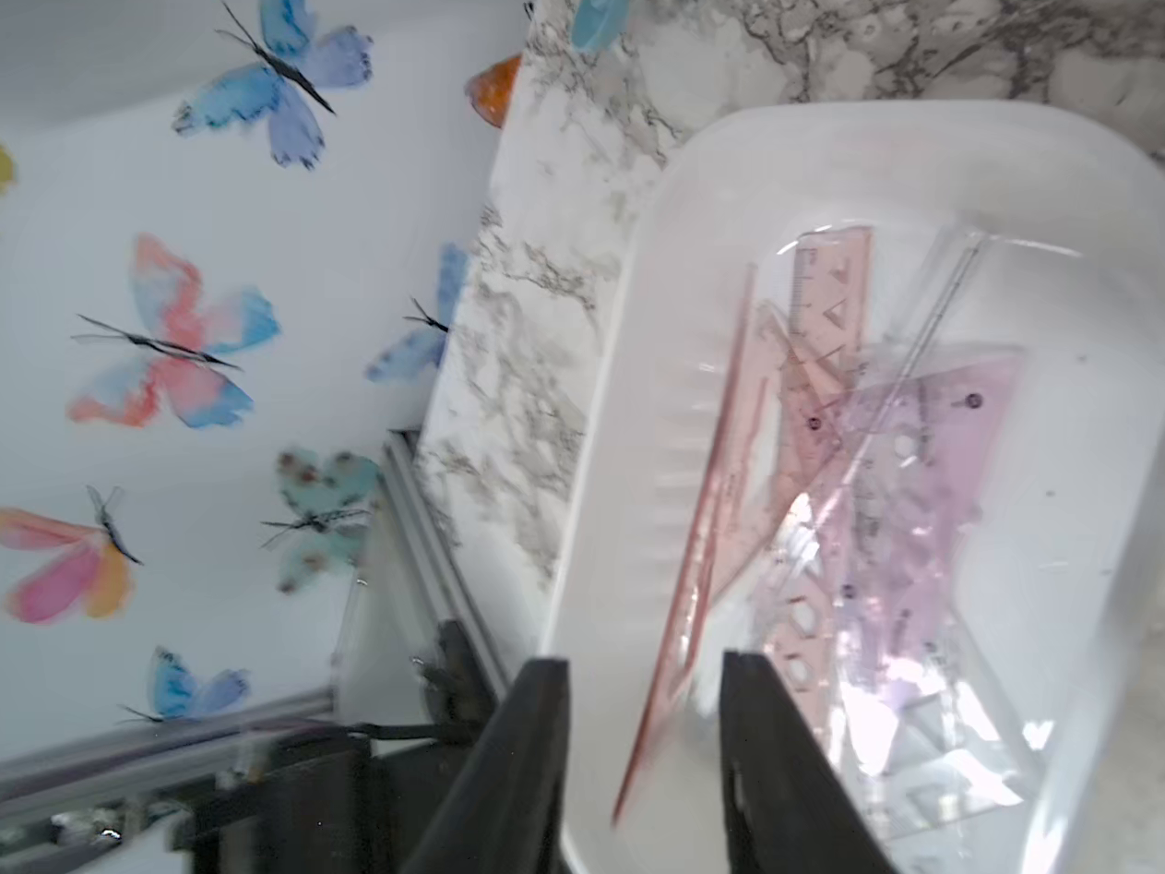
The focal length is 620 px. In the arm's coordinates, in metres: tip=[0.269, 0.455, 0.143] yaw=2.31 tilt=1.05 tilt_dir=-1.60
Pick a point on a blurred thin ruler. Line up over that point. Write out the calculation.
Blurred thin ruler: at (699, 554)
Spot straight below the gripper: (996, 596)
Gap right in the image ≈ -0.113 m
Gap up in the image ≈ 0.000 m
Image right, in the arm's axes = (cos(yaw), sin(yaw)) = (cos(2.31), sin(2.31)) = (-0.674, 0.739)
Image up, in the arm's axes = (-sin(yaw), cos(yaw)) = (-0.739, -0.674)
Move = gap right × image right + gap up × image up = -0.113 × (-0.674, 0.739) + 0.000 × (-0.739, -0.674) = (0.076, -0.084) m
New position = tip + move = (0.269, 0.455) + (0.076, -0.084) = (0.345, 0.371) m
Distance to move = √(0.076² + (-0.084)²) = 0.113 m
Lined up already (within 0.02 m)? 0.113 ≥ 0.02, so no
